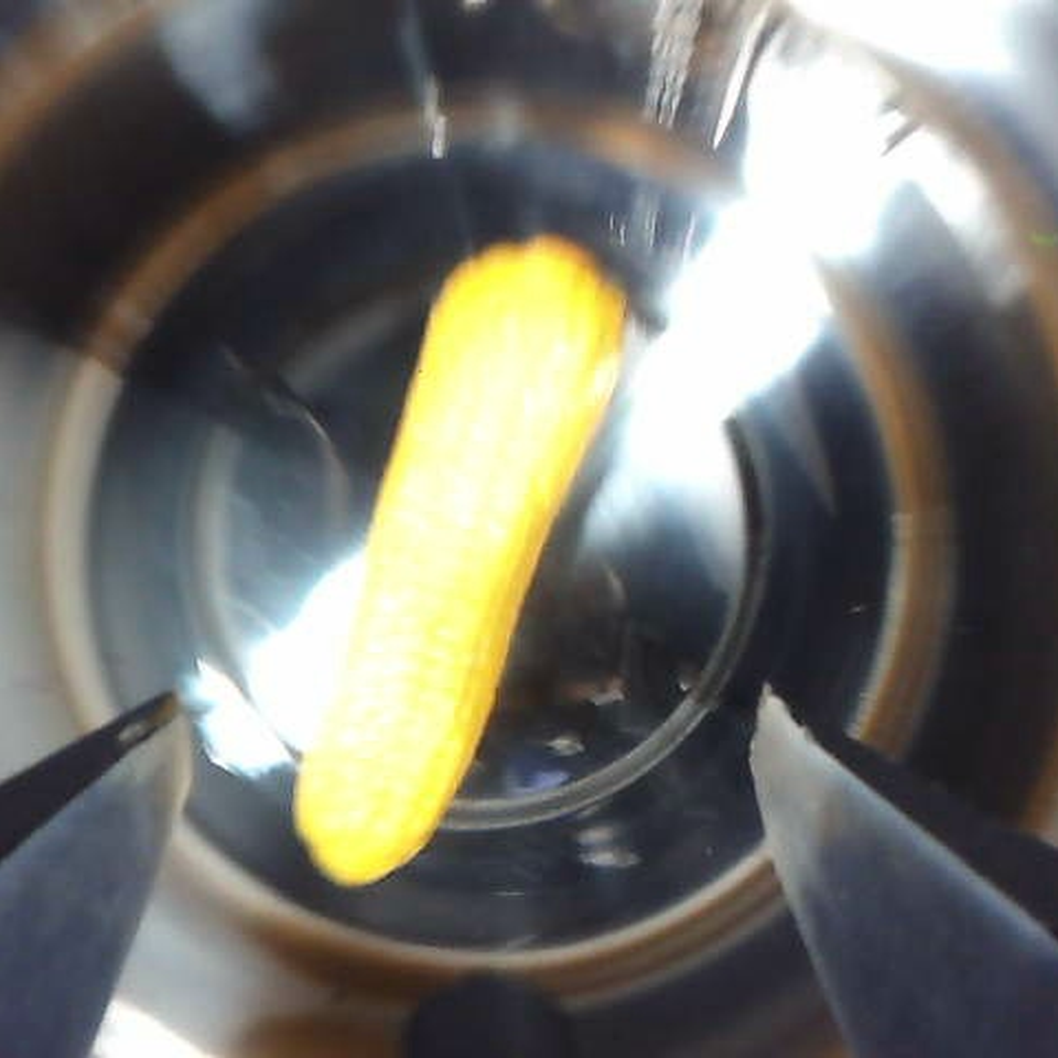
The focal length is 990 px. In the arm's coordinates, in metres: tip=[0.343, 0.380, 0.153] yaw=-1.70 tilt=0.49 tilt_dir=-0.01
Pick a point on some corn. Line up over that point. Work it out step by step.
Corn: at (459, 554)
Where the gripper would land: (484, 698)
Offset right in the image ≈ -0.005 m
Offset up in the image ≈ 0.027 m
Image right, in the arm's axes = (cos(yaw), sin(yaw)) = (cos(-1.70), sin(-1.70)) = (-0.129, -0.992)
Image up, in the arm's axes = (-sin(yaw), cos(yaw)) = (0.992, -0.129)
Move = offset right × image right + offset up × image up = -0.005 × (-0.129, -0.992) + 0.027 × (0.992, -0.129) = (0.027, 0.001) m
Target = tip + move = (0.343, 0.380) + (0.027, 0.001) = (0.370, 0.381) m
Distance to move = √(0.027² + 0.001²) = 0.027 m
Lined up to begin with (within 0.02 m)? 0.027 ≥ 0.02, so no
